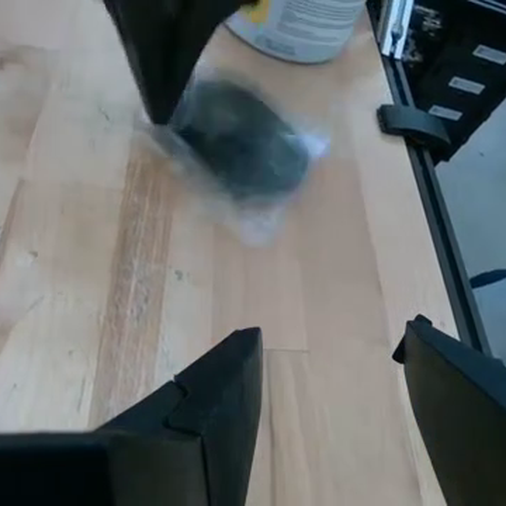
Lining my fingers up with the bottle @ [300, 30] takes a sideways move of 3 millimeters to the left.
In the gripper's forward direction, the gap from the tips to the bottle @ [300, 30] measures 253 millimeters.
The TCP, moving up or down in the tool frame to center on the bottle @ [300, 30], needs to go 96 millimeters up.
